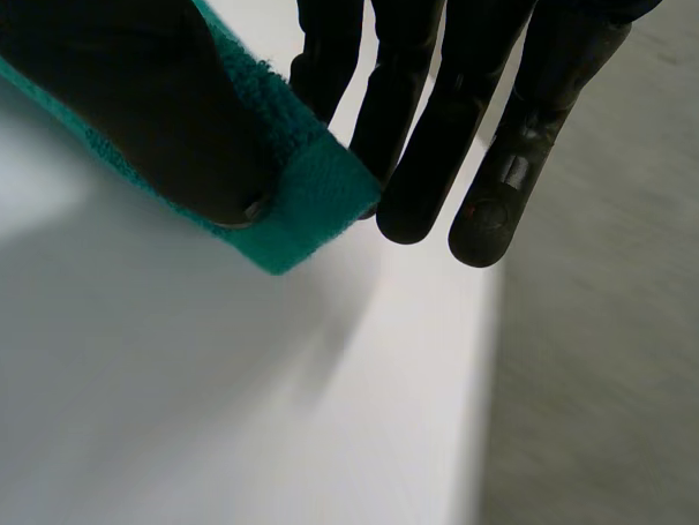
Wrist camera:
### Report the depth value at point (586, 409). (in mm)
758 millimetres or so.

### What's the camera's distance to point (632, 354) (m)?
That's 0.686 metres.

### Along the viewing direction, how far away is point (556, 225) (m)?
I'd say 0.628 metres.

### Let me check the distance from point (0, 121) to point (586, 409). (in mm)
Close to 848 millimetres.

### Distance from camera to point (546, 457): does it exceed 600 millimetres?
Yes

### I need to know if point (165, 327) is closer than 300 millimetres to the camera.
Yes

